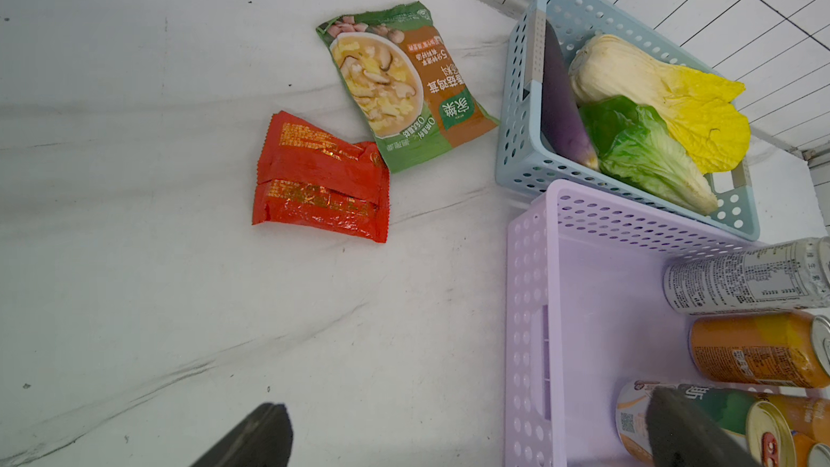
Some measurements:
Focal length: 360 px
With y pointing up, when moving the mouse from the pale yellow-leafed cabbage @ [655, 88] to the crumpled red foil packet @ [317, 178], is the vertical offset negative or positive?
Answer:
Negative
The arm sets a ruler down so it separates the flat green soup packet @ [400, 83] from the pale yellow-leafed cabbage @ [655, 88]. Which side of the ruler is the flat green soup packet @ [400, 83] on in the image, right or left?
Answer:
Left
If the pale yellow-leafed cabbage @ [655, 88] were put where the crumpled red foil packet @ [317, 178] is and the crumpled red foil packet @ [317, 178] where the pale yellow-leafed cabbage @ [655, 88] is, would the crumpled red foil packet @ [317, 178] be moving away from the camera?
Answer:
Yes
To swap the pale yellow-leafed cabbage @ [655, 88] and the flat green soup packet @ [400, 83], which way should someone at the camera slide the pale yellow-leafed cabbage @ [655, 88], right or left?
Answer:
Left
